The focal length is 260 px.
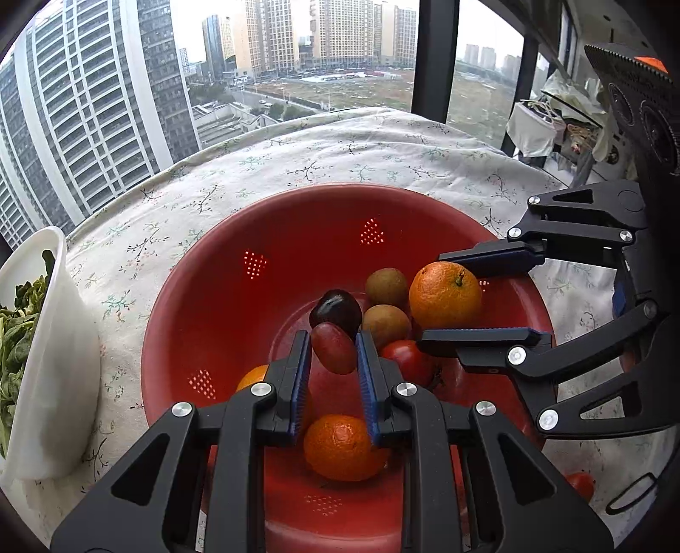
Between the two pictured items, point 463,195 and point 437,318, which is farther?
point 463,195

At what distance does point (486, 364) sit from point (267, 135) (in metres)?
0.458

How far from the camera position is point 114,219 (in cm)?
29.2

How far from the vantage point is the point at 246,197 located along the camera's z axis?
294 millimetres

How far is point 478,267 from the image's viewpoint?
5.55 inches

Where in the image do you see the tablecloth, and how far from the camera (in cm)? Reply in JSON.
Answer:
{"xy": [382, 144], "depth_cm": 38.2}

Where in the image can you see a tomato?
(405,360)

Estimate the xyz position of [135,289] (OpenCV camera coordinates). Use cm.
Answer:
(-19.7, 1.6, 21.0)

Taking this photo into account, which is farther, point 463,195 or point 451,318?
point 463,195

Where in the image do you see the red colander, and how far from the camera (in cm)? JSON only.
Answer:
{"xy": [204, 297], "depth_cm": 14.6}

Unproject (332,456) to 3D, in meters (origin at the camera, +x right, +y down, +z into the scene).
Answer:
(0.000, 0.082, 0.098)

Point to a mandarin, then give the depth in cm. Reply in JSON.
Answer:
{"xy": [344, 446], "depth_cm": 10.0}

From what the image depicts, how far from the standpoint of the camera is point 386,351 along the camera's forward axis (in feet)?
0.472

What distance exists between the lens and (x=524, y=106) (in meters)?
1.032

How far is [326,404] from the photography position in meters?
0.148

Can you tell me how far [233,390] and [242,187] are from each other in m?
0.253

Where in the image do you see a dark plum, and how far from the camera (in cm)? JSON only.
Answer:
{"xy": [335, 310], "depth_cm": 16.4}

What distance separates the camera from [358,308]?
0.560 feet

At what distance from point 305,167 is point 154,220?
0.704ft

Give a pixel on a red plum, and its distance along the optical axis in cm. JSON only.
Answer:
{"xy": [334, 353], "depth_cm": 12.7}

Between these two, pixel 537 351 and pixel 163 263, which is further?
pixel 163 263

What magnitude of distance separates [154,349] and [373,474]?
0.417 feet

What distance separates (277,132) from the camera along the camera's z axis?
413 mm
